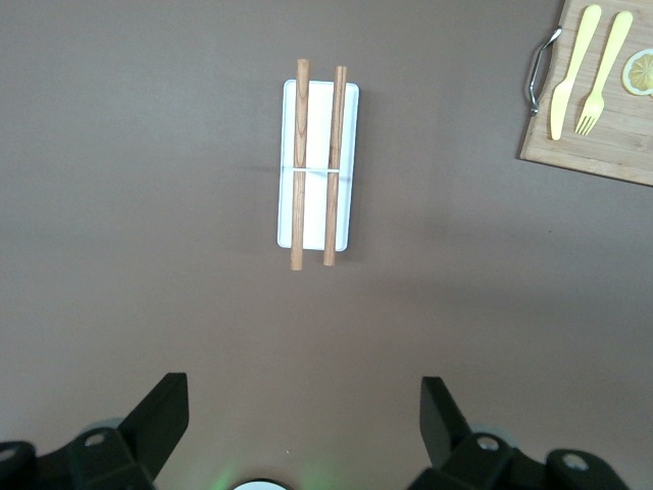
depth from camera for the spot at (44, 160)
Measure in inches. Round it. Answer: The spot at (44, 160) sits about 23 inches away.
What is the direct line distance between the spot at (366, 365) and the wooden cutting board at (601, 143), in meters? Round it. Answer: 0.48 meters or so.
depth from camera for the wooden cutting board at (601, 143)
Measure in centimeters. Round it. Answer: It's 56 centimeters away.
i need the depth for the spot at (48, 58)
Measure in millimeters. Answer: About 557 millimeters from the camera.
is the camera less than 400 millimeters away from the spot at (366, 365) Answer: No
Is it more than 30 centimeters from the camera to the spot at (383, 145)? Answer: Yes
